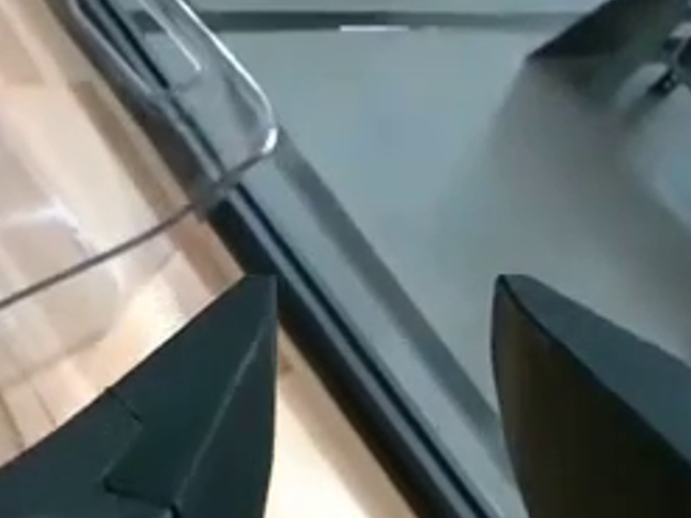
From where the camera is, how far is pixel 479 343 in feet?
6.227

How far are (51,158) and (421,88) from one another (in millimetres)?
2106

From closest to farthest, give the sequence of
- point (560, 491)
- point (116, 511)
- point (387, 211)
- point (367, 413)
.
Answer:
1. point (116, 511)
2. point (560, 491)
3. point (367, 413)
4. point (387, 211)

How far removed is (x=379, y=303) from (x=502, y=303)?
1.699 metres

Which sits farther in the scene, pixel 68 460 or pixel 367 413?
pixel 367 413

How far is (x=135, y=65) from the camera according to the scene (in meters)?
0.444

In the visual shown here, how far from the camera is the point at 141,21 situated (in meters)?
0.457

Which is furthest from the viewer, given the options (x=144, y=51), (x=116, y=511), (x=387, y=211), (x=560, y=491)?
(x=387, y=211)

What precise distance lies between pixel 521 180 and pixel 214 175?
6.753 feet

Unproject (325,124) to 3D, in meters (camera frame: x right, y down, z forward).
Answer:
(-0.045, -0.313, 2.083)

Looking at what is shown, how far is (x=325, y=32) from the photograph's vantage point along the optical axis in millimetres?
2335

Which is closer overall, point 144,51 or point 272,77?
point 144,51

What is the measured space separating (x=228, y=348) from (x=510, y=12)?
3.159 metres

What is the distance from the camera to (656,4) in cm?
282.6

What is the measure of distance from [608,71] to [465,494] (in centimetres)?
287.4

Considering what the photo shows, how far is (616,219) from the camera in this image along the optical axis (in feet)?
8.315

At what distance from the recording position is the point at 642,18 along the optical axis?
9.413ft

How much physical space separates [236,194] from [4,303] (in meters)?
0.118

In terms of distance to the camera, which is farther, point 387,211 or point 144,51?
point 387,211

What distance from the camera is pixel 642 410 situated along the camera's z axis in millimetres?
75

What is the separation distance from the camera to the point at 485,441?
67.34 inches

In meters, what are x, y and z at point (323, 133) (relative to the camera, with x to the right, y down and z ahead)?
(-0.051, -0.290, 2.058)

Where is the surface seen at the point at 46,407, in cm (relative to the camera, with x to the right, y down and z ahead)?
(-10.4, 5.1, 31.9)
